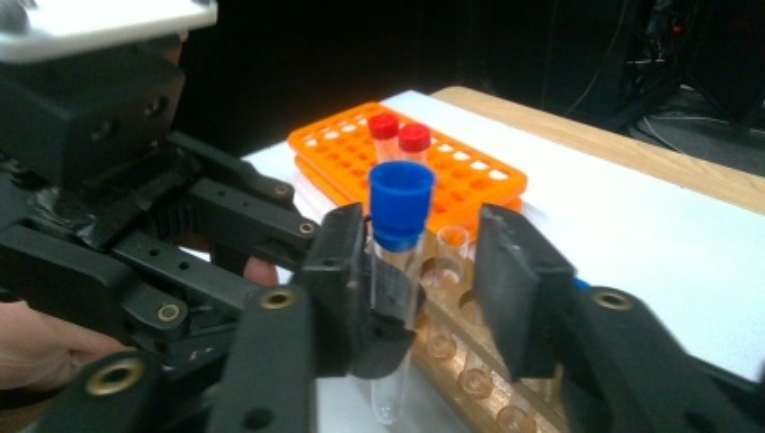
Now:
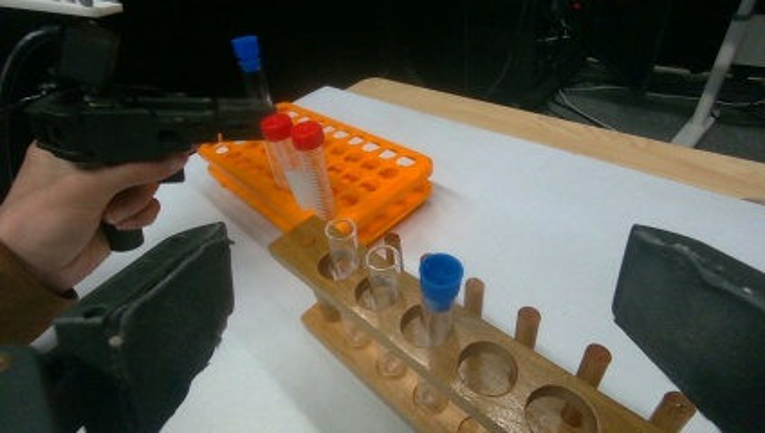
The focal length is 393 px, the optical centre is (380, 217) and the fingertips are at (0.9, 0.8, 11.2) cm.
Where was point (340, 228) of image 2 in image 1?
[449, 235]
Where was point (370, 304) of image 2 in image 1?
[474, 317]
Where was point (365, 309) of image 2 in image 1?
[465, 320]
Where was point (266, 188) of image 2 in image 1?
[352, 185]
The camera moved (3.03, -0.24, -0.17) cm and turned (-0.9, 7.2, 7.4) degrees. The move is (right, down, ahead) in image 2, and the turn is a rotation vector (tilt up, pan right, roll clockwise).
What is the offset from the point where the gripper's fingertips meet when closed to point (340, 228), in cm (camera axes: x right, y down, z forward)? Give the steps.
Same point in image 1: (449, 235)
Lens distortion: small
Without the rotation = (449, 235) rotated by (0.9, -7.2, -7.4) degrees = (400, 223)
Shift in x = 400 - 340 = 60 px
Pixels from centre = 400 - 380 = 20 px
Depth = (focal length * move right - pixels from centre * move ahead) / shift = (393 * 3.03 - 20 * (-0.17)) / 60 = (1190.79 - (-3.4)) / 60 = 1194.19 / 60 = 19.9 cm
Right of the camera = (x - centre x) * depth / focal length = (340 - 380) * 19.9 / 393 = -2.0 cm
Down from the camera = (y - centre y) * depth / focal length = (228 - 217) * 19.9 / 393 = 0.6 cm
Offset = (right, down, depth) - fingertips = (-2.0, 0.6, 19.9) - (0.9, 0.8, 11.2) = (-2.9, -0.2, 8.7) cm
Would the fingertips close on that exact spot? no
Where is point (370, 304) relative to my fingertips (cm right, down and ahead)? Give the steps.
Same point in image 1: (474, 317)
Lens distortion: small
Without the rotation = (474, 317) rotated by (0.9, -7.2, -7.4) degrees = (434, 299)
Shift in x = 434 - 370 = 64 px
Pixels from centre = 434 - 380 = 54 px
Depth = (focal length * move right - pixels from centre * move ahead) / shift = (393 * 3.03 - 54 * (-0.17)) / 64 = (1190.79 - (-9.18)) / 64 = 1199.97 / 64 = 18.7 cm
Right of the camera = (x - centre x) * depth / focal length = (370 - 380) * 18.7 / 393 = -0.5 cm
Down from the camera = (y - centre y) * depth / focal length = (304 - 217) * 18.7 / 393 = 4.1 cm
Offset = (right, down, depth) - fingertips = (-0.5, 4.1, 18.7) - (0.9, 0.8, 11.2) = (-1.4, 3.3, 7.5) cm
Would the fingertips close on that exact spot? no
